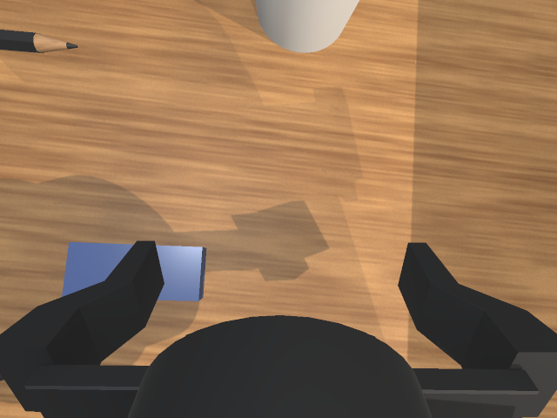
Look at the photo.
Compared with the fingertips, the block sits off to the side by 7.0cm left.
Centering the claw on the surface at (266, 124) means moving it 0.7cm left and 3.2cm up.
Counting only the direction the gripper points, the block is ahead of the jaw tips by 1.1cm.
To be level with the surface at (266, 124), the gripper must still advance 6.6cm.
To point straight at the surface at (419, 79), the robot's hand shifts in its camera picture up.
